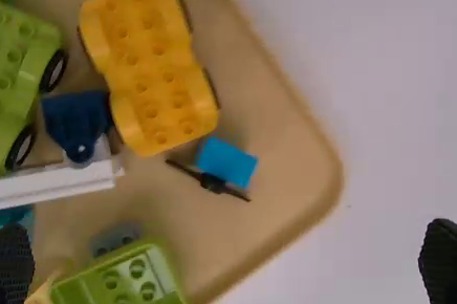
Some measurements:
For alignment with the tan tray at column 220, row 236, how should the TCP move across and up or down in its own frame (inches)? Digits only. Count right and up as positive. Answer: (-0.2, -5.3)
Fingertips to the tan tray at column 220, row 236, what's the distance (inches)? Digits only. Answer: 7.6
